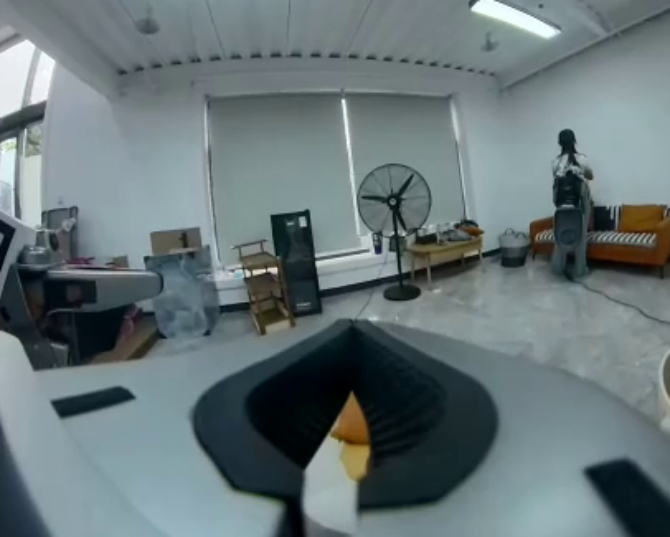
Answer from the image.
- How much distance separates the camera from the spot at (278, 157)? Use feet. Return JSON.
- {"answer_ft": 9.2}
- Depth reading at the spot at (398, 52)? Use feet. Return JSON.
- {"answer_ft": 7.4}
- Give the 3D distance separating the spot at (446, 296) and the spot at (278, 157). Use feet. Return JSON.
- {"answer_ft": 8.2}
